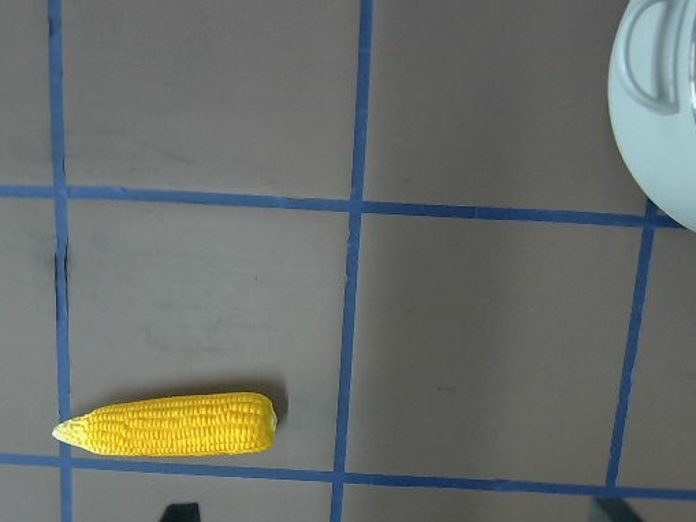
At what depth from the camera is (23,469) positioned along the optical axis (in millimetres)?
546

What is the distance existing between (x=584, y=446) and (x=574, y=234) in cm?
18.5

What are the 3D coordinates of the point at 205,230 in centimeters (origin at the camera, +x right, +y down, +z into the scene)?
(-11.6, -2.5, 51.6)

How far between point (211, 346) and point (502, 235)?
0.259 m

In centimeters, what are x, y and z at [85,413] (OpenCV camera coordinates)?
(-22.6, 13.2, 53.9)

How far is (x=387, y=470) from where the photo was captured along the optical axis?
1.793 ft

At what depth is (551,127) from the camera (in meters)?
0.505

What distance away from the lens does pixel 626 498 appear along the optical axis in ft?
1.807

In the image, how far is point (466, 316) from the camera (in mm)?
527

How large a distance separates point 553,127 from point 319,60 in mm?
191

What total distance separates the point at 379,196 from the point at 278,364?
165mm

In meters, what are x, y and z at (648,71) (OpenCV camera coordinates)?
(0.186, -0.117, 0.397)

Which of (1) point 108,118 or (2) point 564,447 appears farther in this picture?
(2) point 564,447

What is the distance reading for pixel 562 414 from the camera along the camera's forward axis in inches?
21.23

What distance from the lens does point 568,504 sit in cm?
55.1

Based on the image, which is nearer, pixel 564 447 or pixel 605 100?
pixel 605 100

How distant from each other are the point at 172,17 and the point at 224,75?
5.8cm

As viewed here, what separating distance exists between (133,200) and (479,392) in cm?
32.9

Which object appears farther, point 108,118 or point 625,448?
point 625,448

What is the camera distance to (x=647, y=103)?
39.4 cm

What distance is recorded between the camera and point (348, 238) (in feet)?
1.696
